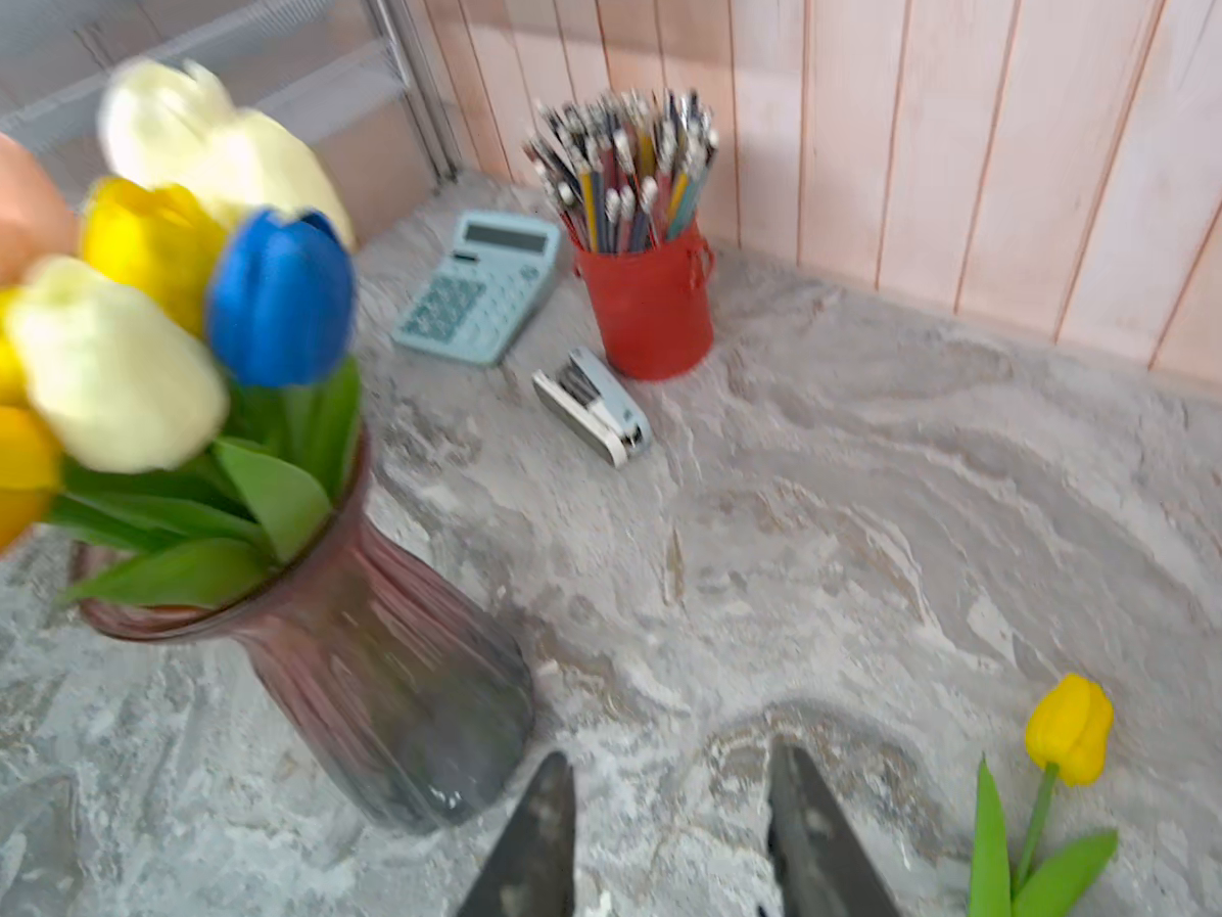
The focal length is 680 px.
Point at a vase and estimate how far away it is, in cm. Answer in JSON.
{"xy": [388, 669], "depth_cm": 28.1}
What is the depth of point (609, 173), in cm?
43.0
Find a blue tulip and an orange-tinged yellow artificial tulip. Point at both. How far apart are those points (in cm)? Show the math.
Blue tulip: pixel (280, 289), depth ≈ 16.5 cm
Orange-tinged yellow artificial tulip: pixel (1070, 724), depth ≈ 31.7 cm
Gap in the image plane ≈ 32.3 cm
Depth gap = 31.7 - 16.5 = 15.2 cm
Distance = √(gap in the image plane² + depth gap²) = √(32.3² + 15.2²) = 35.7 cm
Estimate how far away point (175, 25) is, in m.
0.587
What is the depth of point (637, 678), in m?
0.394
